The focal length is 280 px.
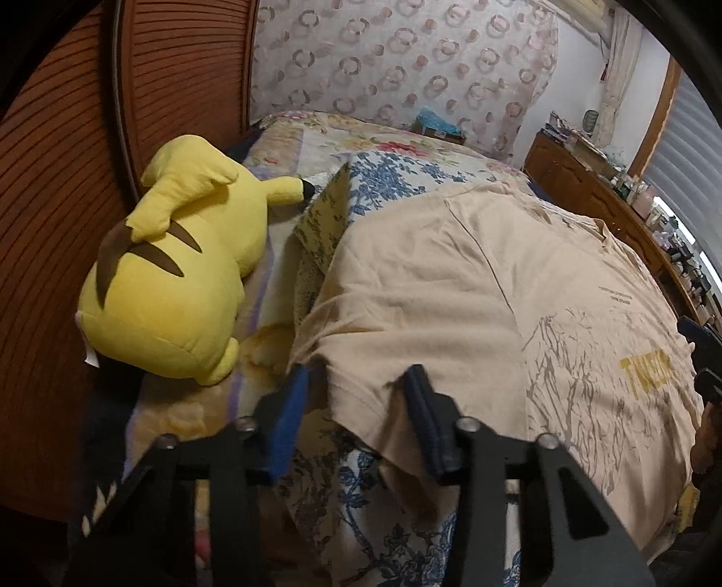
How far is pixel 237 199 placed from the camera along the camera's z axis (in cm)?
38.7

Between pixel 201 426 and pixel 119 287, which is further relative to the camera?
pixel 201 426

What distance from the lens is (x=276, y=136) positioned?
34.24 inches

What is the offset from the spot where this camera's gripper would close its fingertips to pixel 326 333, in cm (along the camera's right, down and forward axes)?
(-1.5, -1.8, 0.2)

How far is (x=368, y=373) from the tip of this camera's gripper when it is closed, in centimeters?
2.2

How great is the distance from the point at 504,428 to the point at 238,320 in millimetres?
400

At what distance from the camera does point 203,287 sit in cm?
30.0

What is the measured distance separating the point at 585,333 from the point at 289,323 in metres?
0.398

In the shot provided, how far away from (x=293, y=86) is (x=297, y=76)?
0.076 metres

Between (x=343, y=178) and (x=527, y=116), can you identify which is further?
(x=527, y=116)

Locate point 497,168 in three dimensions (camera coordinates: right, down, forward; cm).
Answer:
(74.1, -69.8, 122.4)

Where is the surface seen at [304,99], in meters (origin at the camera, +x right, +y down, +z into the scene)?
(-0.390, -1.443, 1.593)

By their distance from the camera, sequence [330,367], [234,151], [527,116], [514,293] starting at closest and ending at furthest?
[330,367] < [514,293] < [234,151] < [527,116]

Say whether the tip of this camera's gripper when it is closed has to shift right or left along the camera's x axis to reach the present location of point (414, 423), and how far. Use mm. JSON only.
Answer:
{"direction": "right", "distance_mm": 20}

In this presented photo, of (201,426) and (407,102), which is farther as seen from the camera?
(407,102)

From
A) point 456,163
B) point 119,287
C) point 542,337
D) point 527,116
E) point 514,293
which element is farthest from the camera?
point 527,116

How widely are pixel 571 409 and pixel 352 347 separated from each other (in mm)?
151

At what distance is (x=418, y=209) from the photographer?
0.228 m

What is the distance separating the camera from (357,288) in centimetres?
15.9

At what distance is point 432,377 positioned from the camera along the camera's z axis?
0.128m

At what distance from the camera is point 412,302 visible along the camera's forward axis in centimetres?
16.0

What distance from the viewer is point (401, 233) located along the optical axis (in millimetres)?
201

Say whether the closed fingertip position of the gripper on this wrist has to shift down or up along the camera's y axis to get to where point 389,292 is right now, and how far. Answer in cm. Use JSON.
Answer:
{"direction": "up", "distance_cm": 3.9}

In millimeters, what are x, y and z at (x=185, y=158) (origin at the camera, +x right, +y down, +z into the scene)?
(-244, -199, 297)

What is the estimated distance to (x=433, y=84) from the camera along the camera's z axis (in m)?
1.500

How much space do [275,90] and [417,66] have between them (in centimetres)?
102.6

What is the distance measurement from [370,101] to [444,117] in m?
0.573
